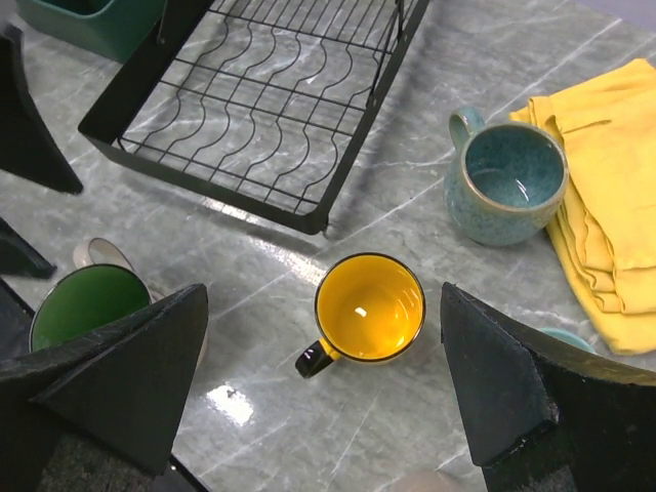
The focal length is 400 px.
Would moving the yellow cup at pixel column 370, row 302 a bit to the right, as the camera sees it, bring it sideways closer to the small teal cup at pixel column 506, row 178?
yes
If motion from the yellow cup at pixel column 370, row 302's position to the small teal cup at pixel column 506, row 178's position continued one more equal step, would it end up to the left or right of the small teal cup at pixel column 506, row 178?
right
